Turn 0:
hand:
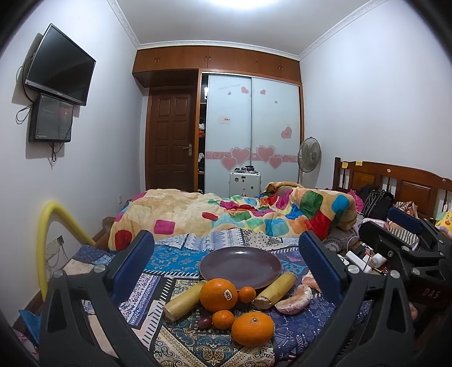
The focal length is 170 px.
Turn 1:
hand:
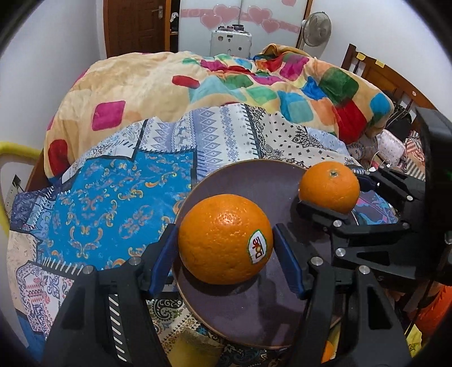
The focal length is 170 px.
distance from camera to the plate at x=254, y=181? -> In camera coordinates, the plate at x=254, y=181 has a depth of 18.9 centimeters.
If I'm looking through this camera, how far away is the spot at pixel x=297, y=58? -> The camera is separated from the spot at pixel x=297, y=58 by 60.6 centimeters.
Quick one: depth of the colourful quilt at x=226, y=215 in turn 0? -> Seen from the camera, the colourful quilt at x=226, y=215 in turn 0 lies at a depth of 82.6 centimeters.
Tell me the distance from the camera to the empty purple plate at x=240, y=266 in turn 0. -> The depth at the empty purple plate at x=240, y=266 in turn 0 is 39.5 centimeters.
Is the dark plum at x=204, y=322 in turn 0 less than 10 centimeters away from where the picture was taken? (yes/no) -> no
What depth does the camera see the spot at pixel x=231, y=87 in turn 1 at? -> In camera coordinates, the spot at pixel x=231, y=87 in turn 1 has a depth of 45.7 centimeters.
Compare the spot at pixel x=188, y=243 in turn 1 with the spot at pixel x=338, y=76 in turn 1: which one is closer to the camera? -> In the comparison between the spot at pixel x=188, y=243 in turn 1 and the spot at pixel x=338, y=76 in turn 1, the closer to the camera is the spot at pixel x=188, y=243 in turn 1.
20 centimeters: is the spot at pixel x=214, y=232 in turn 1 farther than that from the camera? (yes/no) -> no
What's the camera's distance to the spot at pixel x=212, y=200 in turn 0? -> Looking through the camera, the spot at pixel x=212, y=200 in turn 0 is about 111.9 centimeters away.
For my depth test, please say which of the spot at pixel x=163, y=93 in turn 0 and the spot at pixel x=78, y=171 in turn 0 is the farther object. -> Of the spot at pixel x=163, y=93 in turn 0 and the spot at pixel x=78, y=171 in turn 0, the more distant from the viewpoint is the spot at pixel x=163, y=93 in turn 0.
